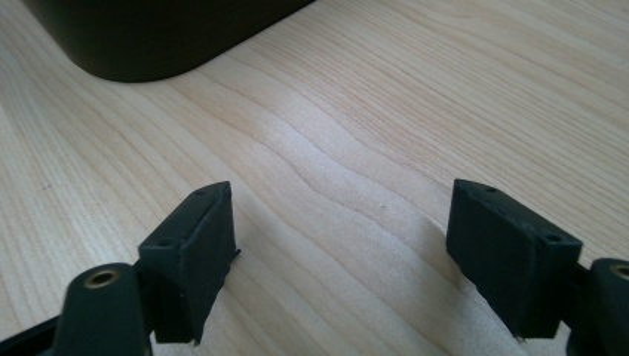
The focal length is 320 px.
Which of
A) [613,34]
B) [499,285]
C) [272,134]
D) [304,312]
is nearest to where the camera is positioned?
[499,285]

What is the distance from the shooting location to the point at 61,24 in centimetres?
11.9

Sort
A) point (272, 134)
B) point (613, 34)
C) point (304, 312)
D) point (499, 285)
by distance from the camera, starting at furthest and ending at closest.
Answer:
point (613, 34) > point (272, 134) > point (304, 312) > point (499, 285)

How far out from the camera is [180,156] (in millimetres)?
121

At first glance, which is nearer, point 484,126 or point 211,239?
point 211,239

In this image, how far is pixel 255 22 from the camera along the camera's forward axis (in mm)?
151

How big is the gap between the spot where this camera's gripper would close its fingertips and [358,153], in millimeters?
20

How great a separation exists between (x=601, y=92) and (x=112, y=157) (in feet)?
0.67

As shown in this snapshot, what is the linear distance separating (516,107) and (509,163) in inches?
1.20

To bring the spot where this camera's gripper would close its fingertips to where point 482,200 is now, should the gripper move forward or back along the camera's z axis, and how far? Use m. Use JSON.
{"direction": "back", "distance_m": 0.038}

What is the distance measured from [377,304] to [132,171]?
0.316 feet

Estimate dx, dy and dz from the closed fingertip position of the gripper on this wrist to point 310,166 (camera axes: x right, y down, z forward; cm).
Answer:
(-1.0, -1.1, 0.6)

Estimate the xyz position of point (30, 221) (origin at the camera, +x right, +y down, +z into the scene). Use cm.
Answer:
(-9.5, 1.5, 10.7)

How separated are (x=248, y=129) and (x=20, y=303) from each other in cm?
8.9

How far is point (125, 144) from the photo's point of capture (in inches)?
4.86

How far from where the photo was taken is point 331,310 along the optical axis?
93mm

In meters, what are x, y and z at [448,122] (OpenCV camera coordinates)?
(0.054, -0.022, 0.130)

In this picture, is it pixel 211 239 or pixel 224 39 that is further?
pixel 224 39

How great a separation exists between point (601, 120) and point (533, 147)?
3.5 centimetres

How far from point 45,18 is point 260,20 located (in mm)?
83

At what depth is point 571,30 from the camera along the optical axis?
0.16m

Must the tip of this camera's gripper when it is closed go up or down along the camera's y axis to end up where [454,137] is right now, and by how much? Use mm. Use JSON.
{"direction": "up", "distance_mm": 22}

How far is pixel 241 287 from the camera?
0.10m

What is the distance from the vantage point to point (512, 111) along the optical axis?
0.13 metres

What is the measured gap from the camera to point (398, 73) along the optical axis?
5.66 inches

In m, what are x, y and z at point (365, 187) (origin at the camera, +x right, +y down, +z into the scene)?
(0.018, 0.004, 0.114)

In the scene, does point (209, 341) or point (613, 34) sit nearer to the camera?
point (209, 341)
